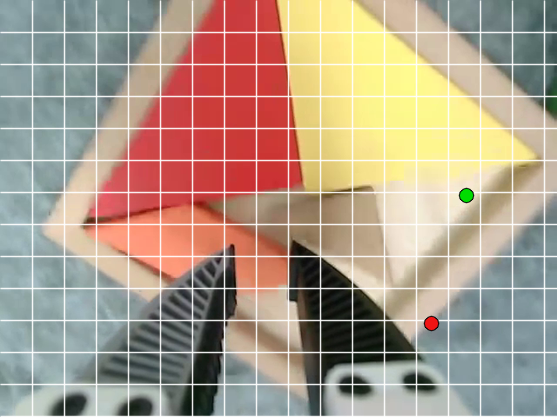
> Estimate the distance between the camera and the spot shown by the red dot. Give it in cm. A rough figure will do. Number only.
14
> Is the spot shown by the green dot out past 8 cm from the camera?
Yes
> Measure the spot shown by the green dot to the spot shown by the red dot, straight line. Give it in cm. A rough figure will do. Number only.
5
